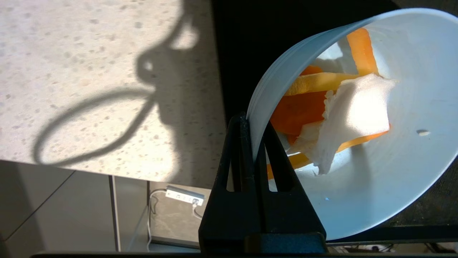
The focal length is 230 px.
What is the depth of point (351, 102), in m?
0.124
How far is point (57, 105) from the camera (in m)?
0.181
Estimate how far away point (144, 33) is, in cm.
15.5
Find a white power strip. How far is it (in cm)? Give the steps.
Pixel: (175, 192)
Edge pixels: (166, 190), (203, 200)
Span in pixels = sqrt((203 - 166)^2 + (200 - 190)^2) = 38 px
Physical span: about 20.9 cm
Distance = focal length * physical span / span in pixels = 230 * 20.9 / 38 = 126.5 cm
